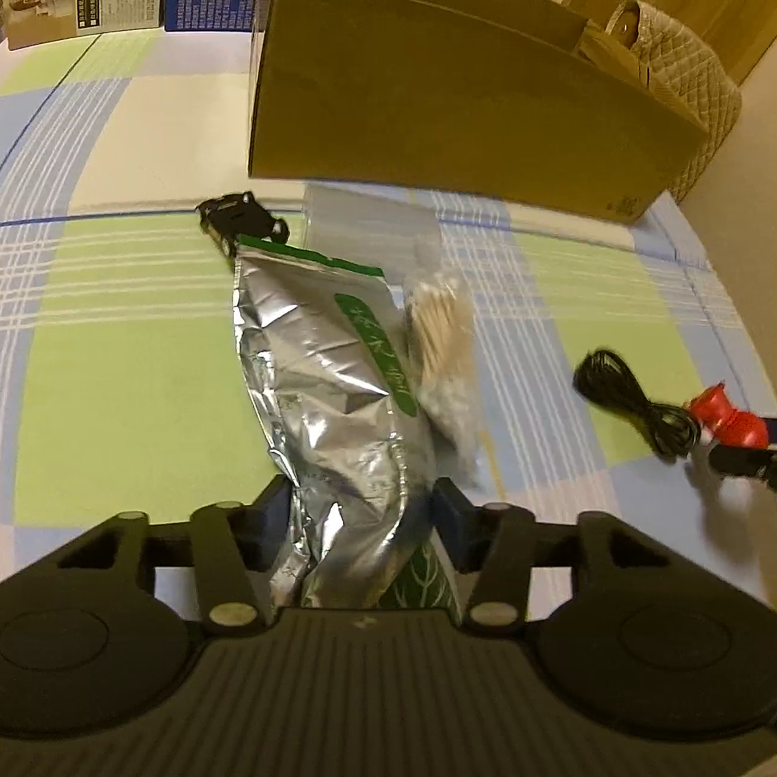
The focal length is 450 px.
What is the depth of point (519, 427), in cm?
21.8
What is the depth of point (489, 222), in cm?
28.6
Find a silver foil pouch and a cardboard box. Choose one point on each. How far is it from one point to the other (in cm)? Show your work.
Silver foil pouch: pixel (318, 324), depth ≈ 15.2 cm
Cardboard box: pixel (517, 101), depth ≈ 21.3 cm
Difference across the image ≈ 17.8 cm
Depth difference = 21.3 - 15.2 = 6.1 cm
Straight-line distance = √(difference across the image² + depth difference²) = √(17.8² + 6.1²) = 18.8 cm
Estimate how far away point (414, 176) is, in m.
0.27
